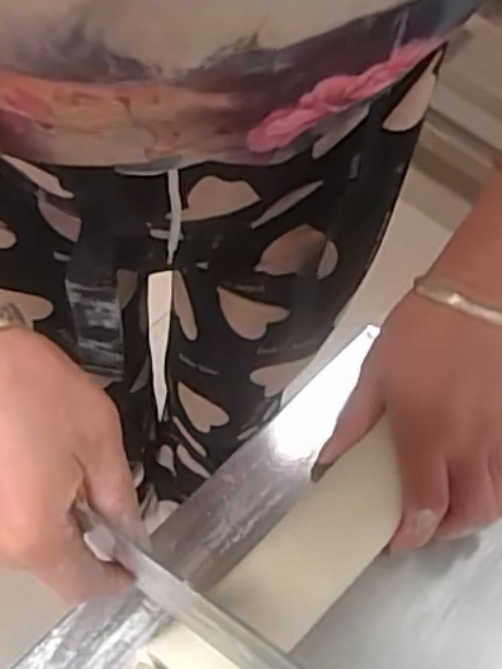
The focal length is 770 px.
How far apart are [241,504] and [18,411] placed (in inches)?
7.90

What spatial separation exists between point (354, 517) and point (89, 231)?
0.20 meters

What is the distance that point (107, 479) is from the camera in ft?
0.87

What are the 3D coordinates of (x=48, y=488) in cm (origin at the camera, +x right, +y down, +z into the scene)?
(-6.6, 5.0, 24.3)

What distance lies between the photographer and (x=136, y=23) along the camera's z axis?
0.18m

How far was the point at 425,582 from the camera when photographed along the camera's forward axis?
412mm

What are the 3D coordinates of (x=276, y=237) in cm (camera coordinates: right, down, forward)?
(1.6, -6.2, 54.6)

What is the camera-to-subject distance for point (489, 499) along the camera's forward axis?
0.39 m

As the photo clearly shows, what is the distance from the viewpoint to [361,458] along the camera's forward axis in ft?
1.36

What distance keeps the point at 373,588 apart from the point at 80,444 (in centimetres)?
22.4

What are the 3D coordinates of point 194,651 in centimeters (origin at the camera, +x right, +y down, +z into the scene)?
(-2.6, 15.2, 34.9)

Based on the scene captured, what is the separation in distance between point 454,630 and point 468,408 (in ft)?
0.39

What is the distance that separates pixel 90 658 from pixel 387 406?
0.20 meters

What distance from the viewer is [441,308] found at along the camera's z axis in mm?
411

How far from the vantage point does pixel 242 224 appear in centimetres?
54.1

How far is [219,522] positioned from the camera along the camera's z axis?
41.3cm

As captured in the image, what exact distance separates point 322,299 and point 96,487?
0.35 meters

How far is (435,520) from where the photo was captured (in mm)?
385
